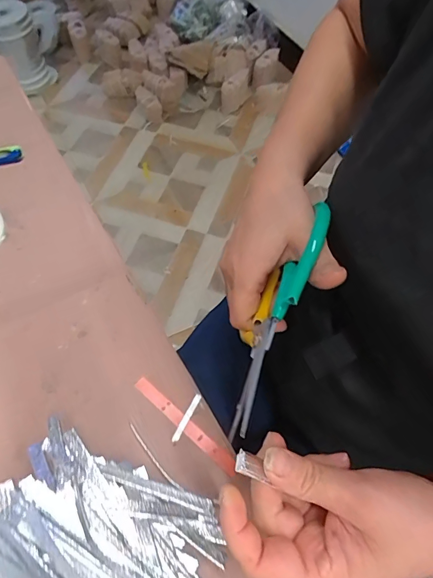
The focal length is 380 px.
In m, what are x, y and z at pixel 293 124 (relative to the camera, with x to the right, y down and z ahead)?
(0.062, -0.132, 0.334)

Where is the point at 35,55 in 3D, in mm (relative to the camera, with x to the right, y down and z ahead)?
(-766, -973, 1667)

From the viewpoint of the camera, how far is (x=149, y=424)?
0.918 ft

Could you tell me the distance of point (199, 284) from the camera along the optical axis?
121.7 centimetres

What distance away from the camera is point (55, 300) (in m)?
0.341

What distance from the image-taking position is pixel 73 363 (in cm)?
30.0

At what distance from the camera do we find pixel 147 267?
1254mm

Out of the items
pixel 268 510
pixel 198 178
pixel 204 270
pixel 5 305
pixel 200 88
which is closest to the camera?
pixel 268 510

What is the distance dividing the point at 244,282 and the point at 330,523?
0.167 meters

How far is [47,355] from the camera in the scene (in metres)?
0.302

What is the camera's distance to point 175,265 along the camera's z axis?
1283 millimetres

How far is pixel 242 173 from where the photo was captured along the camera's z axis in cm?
149.7

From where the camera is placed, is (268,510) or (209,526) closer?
(268,510)

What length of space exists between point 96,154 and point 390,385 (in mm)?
1539

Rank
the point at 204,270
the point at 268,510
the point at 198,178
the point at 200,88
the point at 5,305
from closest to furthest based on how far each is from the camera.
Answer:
the point at 268,510 < the point at 5,305 < the point at 204,270 < the point at 198,178 < the point at 200,88

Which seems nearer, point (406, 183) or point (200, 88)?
point (406, 183)

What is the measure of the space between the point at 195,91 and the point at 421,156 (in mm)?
1679

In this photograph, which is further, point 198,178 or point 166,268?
point 198,178

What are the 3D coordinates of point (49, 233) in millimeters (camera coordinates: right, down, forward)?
(-180, -59, 406)

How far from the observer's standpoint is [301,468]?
0.199 m

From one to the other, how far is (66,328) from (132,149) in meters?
1.421

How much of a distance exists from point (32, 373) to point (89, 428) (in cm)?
6.6

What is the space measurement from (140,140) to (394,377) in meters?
1.562
